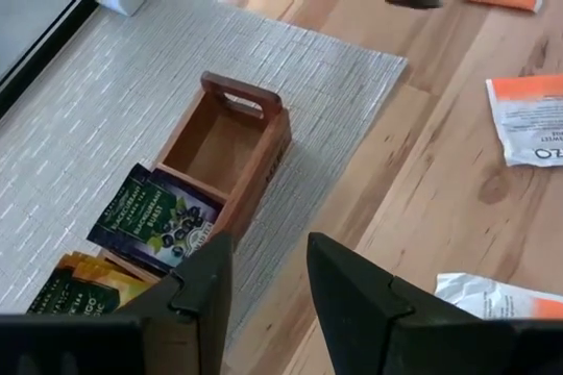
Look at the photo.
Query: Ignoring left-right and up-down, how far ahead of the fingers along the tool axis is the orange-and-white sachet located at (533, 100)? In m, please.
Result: roughly 0.187 m
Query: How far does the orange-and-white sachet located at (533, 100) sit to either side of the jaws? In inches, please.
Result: right: 8.9 in
